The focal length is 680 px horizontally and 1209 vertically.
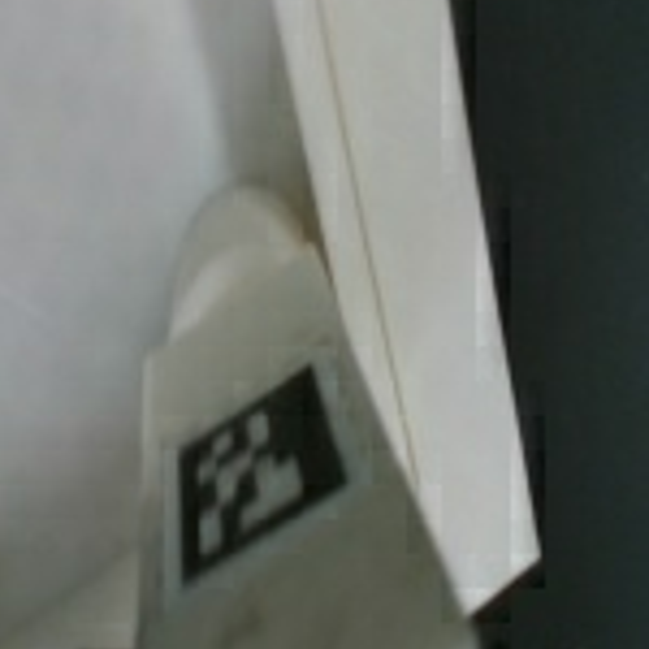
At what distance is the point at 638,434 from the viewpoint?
0.579 ft

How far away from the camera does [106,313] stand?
148 millimetres

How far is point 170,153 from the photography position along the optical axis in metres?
0.144

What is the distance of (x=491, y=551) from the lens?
0.145 metres

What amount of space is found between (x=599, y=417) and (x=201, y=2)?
111 mm

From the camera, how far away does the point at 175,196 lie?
146 millimetres

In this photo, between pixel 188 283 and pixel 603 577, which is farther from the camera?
pixel 603 577

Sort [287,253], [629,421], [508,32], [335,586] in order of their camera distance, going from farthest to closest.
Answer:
[629,421] > [508,32] > [287,253] > [335,586]

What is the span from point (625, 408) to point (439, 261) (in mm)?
71

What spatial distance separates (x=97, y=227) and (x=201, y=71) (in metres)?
0.030

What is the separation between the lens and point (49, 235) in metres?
0.144

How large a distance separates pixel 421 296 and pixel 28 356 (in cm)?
8.6

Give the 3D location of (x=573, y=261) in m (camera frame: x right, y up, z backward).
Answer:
(0.058, 0.008, -0.165)

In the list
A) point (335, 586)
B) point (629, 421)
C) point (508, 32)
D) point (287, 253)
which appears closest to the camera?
point (335, 586)

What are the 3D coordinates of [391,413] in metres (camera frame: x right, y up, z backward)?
(0.013, -0.010, -0.135)

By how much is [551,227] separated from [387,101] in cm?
5.8

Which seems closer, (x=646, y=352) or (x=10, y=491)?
(x=10, y=491)

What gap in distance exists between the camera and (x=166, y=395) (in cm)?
10.4

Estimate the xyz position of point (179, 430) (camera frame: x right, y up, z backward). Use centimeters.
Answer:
(-2.1, -0.9, -9.6)

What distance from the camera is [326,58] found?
0.120 meters

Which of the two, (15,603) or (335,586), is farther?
(15,603)

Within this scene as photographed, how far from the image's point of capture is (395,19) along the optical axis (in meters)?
0.120

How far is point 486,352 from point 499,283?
0.103 ft
